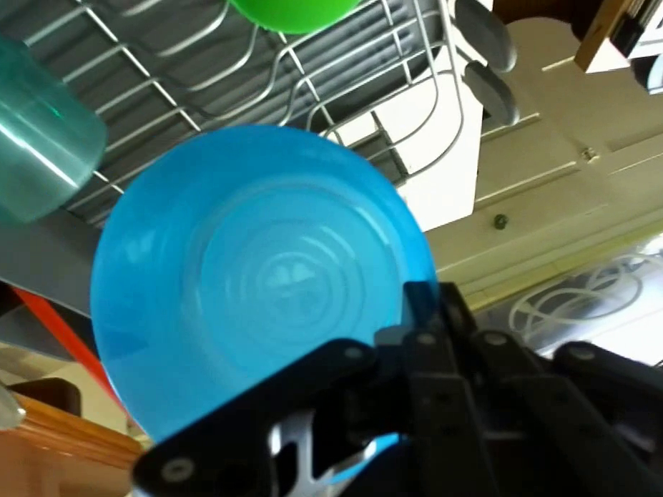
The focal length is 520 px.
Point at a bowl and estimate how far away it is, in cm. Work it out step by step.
Position in the image: (270, 272)
Opposite edges: (93, 328), (395, 190)
Apparent span = sqrt((395 - 93)^2 + (328 - 190)^2) = 332 px
Physical span: about 11.2 cm
Distance from the camera = focal length * physical span / apparent span = 520 * 11.2 / 332 = 17.5 cm
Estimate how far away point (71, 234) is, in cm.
40.5
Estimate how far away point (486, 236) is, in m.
1.104
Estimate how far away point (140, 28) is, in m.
0.327
